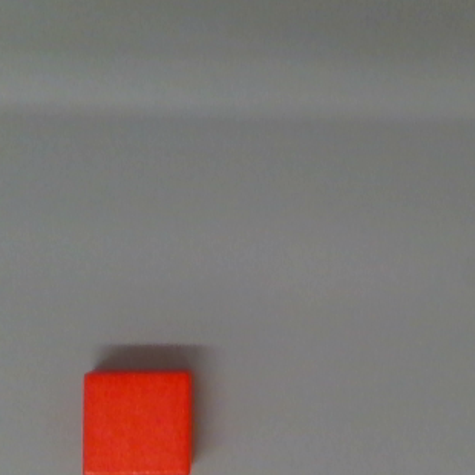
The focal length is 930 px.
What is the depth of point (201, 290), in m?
0.416
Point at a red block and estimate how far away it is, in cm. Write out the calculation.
Position in the image: (138, 411)
Opposite edges: (83, 424), (190, 424)
Apparent size = 190 - 83 = 107 px
True size ≈ 4.5 cm
Depth = focal length · true size / apparent size = 930 · 4.5 / 107 = 39.1 cm
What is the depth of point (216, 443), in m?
0.416
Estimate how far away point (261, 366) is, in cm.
41.7
